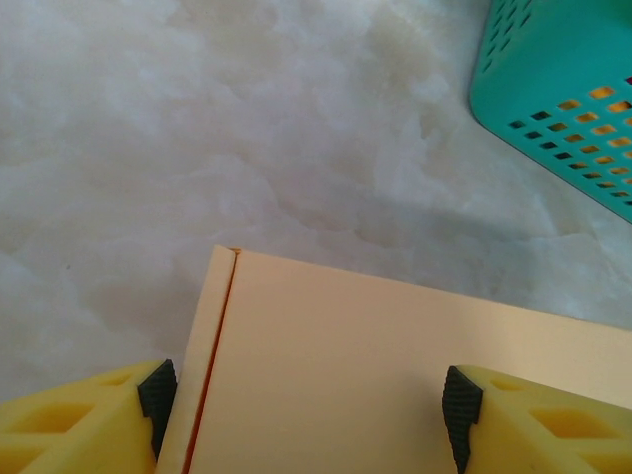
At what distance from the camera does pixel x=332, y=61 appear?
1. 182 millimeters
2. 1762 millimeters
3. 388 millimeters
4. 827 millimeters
1
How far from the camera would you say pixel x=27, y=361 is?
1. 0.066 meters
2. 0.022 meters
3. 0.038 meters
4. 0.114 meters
4
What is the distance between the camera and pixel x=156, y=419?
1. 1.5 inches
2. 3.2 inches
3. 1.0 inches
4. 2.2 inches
2
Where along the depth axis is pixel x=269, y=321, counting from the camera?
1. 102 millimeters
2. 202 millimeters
1
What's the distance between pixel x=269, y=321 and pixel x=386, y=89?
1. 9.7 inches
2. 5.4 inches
2
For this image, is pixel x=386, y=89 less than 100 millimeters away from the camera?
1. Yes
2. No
2
